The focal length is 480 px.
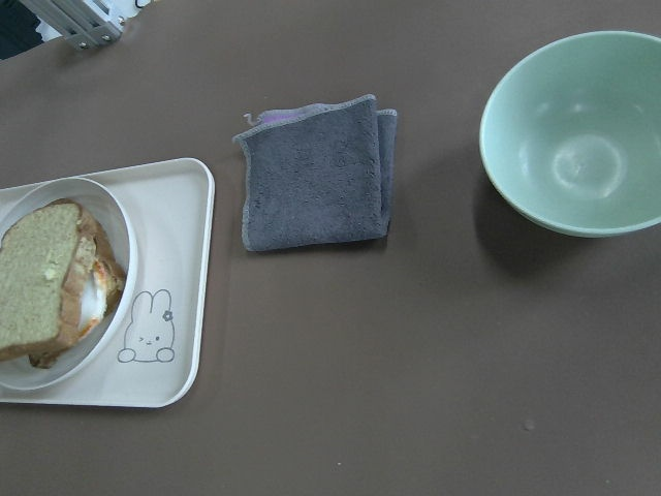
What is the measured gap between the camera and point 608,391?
298 millimetres

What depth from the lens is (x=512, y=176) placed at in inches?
13.02

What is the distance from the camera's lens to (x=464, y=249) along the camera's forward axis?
13.93 inches

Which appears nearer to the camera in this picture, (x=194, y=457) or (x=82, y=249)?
(x=194, y=457)

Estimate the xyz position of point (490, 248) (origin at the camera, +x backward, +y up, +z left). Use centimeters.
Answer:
(-34.7, -0.1, -11.5)

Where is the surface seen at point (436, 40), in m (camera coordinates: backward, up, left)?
(-0.410, 0.177, -0.090)

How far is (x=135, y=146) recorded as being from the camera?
50.1 cm

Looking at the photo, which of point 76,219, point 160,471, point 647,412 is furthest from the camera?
point 76,219

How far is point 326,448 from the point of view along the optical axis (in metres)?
0.35

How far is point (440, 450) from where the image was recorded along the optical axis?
1.058 feet

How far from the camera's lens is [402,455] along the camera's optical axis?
1.083 feet

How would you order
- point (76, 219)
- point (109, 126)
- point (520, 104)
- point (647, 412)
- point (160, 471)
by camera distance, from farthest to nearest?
point (109, 126)
point (76, 219)
point (160, 471)
point (520, 104)
point (647, 412)

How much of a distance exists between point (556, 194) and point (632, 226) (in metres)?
0.07

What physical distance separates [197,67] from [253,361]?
1.024 feet

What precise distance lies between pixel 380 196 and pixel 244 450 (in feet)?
0.73

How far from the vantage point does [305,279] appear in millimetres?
392

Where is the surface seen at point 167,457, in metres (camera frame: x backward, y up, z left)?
(-0.392, -0.173, 0.135)

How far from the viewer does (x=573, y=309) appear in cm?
31.8

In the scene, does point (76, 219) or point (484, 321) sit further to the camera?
point (76, 219)

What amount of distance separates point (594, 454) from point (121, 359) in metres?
0.38

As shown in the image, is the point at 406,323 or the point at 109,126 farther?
the point at 109,126

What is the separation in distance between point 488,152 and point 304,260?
0.550 ft

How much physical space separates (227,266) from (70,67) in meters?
0.36
